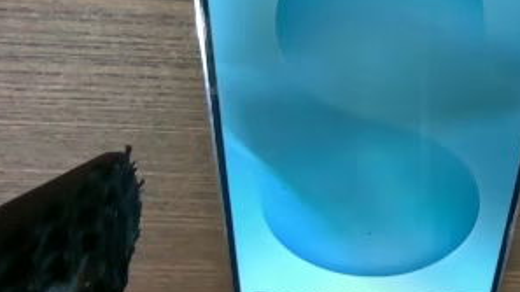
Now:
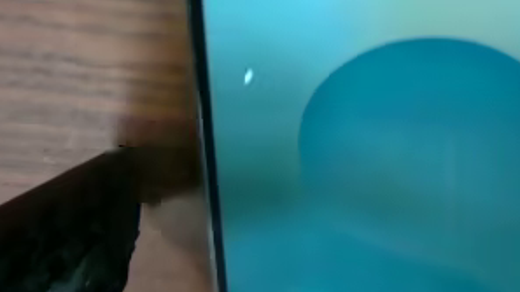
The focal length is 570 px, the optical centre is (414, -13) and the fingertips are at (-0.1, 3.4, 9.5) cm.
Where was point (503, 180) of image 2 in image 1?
[435, 49]
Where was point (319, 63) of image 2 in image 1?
out of view
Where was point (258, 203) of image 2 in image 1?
[248, 76]
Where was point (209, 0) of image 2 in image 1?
out of view
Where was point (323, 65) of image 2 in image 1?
out of view
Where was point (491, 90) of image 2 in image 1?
out of view
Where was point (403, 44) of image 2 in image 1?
out of view
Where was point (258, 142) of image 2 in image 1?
[246, 25]
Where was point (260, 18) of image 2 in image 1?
out of view
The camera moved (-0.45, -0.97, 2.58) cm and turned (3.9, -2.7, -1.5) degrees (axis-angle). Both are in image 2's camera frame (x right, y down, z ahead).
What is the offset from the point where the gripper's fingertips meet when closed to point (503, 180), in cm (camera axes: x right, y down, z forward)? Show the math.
In image 1: (435, 49)
Lens distortion: small
Without the rotation = (435, 49) rotated by (-3.9, 2.7, 1.5) degrees = (460, 90)
Parallax in y = 90 - 180 = -90 px
Pixels from centre = 90 - (-13) = 103 px
Depth = (focal length · move down - pixels from centre · move ahead) / parallax = (570 · (-0.97) - 103 · 2.58) / (-90) = (-552.9 - 265.74) / (-90) = -818.64 / (-90) = 9.1 cm
Right of the camera = (x - centre x) · depth / focal length = (503 - 414) · 9.1 / 570 = 1.4 cm
Down from the camera = (y - centre y) · depth / focal length = (180 - (-13)) · 9.1 / 570 = 3.1 cm
Offset = (right, down, depth) - fingertips = (1.4, 3.1, 9.1) - (-0.1, 3.4, 9.5) = (1.5, -0.3, -0.4) cm
Between the fingers? yes
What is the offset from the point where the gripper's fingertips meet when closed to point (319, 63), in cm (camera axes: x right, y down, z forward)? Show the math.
In image 1: out of view, so can't triangulate
Estimated depth ≈ 8.0 cm
Right of the camera = (x - centre x) · depth / focal length = (319 - 414) · 8.0 / 570 = -1.3 cm
Down from the camera = (y - centre y) · depth / focal length = (63 - (-13)) · 8.0 / 570 = 1.1 cm
Offset = (right, down, depth) - fingertips = (-1.3, 1.1, 8.0) - (-0.1, 3.4, 9.5) = (-1.2, -2.3, -1.5) cm
Between the fingers? no
